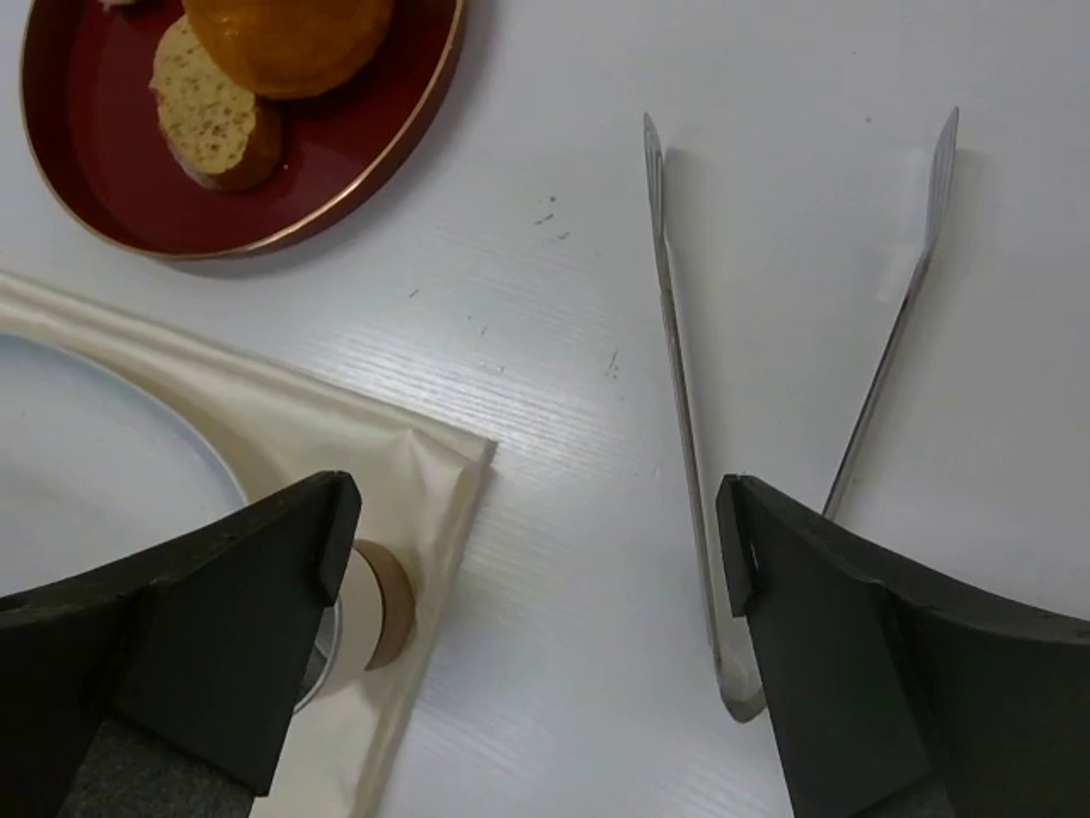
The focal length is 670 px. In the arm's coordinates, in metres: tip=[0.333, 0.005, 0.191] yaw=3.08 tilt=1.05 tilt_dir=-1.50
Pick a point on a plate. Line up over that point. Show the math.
Plate: at (99, 152)
Going straight down, the gripper lands at: (634, 505)
Error right in the picture ≈ -0.337 m
Error up in the picture ≈ 0.224 m
Picture right, in the arm's axes = (cos(yaw), sin(yaw)) = (cos(3.08), sin(3.08)) = (-0.998, 0.062)
Picture up, in the arm's axes = (-sin(yaw), cos(yaw)) = (-0.062, -0.998)
Move = error right × picture right + error up × picture up = -0.337 × (-0.998, 0.062) + 0.224 × (-0.062, -0.998) = (0.322, -0.244) m
New position = tip + move = (0.333, 0.005) + (0.322, -0.244) = (0.655, -0.239) m
Distance to move = √(0.322² + (-0.244)²) = 0.404 m
Lined up already (within 0.02 m)? 0.404 ≥ 0.02, so no
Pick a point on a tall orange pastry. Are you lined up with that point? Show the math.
Tall orange pastry: at (285, 50)
Going straight down, the gripper lands at: (634, 505)
Error right in the picture ≈ -0.167 m
Error up in the picture ≈ 0.230 m
Picture right, in the arm's axes = (cos(yaw), sin(yaw)) = (cos(3.08), sin(3.08)) = (-0.998, 0.062)
Picture up, in the arm's axes = (-sin(yaw), cos(yaw)) = (-0.062, -0.998)
Move = error right × picture right + error up × picture up = -0.167 × (-0.998, 0.062) + 0.230 × (-0.062, -0.998) = (0.152, -0.240) m
New position = tip + move = (0.333, 0.005) + (0.152, -0.240) = (0.485, -0.235) m
Distance to move = √(0.152² + (-0.240)²) = 0.284 m
Lined up (within 0.02 m)? 0.284 ≥ 0.02, so no
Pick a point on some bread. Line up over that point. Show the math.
Bread: at (225, 135)
Going straight down, the gripper lands at: (634, 505)
Error right in the picture ≈ -0.223 m
Error up in the picture ≈ 0.207 m
Picture right, in the arm's axes = (cos(yaw), sin(yaw)) = (cos(3.08), sin(3.08)) = (-0.998, 0.062)
Picture up, in the arm's axes = (-sin(yaw), cos(yaw)) = (-0.062, -0.998)
Move = error right × picture right + error up × picture up = -0.223 × (-0.998, 0.062) + 0.207 × (-0.062, -0.998) = (0.210, -0.220) m
New position = tip + move = (0.333, 0.005) + (0.210, -0.220) = (0.543, -0.215) m
Distance to move = √(0.210² + (-0.220)²) = 0.304 m
Lined up already (within 0.02 m)? 0.304 ≥ 0.02, so no
